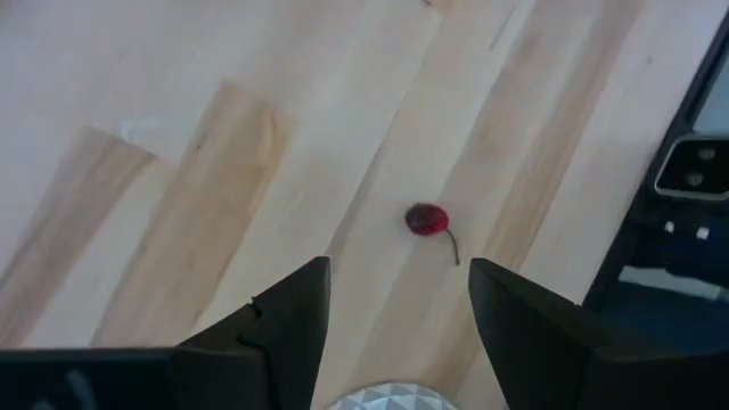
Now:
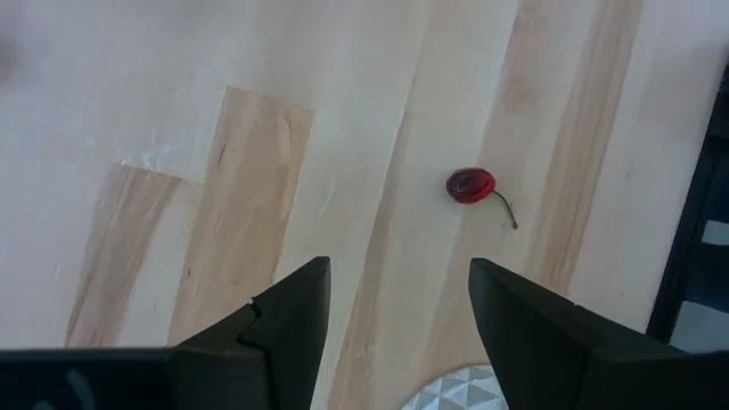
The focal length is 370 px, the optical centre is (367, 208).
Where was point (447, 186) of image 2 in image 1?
[406, 216]
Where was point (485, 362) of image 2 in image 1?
[409, 380]
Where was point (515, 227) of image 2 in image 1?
[457, 263]
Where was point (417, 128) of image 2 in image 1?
[390, 158]
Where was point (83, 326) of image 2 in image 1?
[16, 283]
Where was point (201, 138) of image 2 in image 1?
[185, 122]
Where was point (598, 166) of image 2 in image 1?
[537, 226]
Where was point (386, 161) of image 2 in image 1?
[356, 182]
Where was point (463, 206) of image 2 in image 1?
[416, 237]
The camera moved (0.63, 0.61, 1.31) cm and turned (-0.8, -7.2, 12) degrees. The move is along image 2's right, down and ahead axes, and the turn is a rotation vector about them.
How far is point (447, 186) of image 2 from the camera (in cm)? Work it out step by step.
Same point in image 1: (406, 216)
Lens distortion: small
Corrected for the turn = (406, 216) rotated by (0.8, 7.2, -12) degrees = (454, 198)
Disparity in y = 198 - 186 = 12 px
Pixels from centre = 198 - 208 = -10 px
Depth = (focal length * move down - pixels from centre * move ahead) / disparity = (370 * 0.61 - (-10) * 1.31) / 12 = (225.7 - (-13.1)) / 12 = 238.8 / 12 = 19.9 cm
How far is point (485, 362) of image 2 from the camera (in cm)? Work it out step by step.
Same point in image 1: (409, 380)
Lens distortion: small
Corrected for the turn = (409, 380) rotated by (0.8, 7.2, -12) degrees = (492, 361)
Disparity in x = 492 - 485 = 7 px, too small to triangulate
Depth ≈ 21.3 cm
